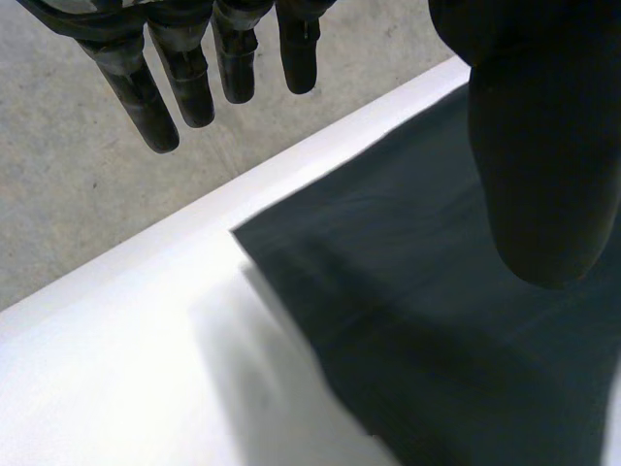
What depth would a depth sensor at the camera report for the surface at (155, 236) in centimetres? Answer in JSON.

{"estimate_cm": 57.8}

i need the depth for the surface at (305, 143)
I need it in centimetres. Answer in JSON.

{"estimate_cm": 70.2}

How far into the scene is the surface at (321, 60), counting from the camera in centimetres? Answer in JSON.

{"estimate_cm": 71.8}

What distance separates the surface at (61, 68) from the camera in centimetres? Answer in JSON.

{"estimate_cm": 54.5}

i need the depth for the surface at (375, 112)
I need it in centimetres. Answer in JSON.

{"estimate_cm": 69.1}

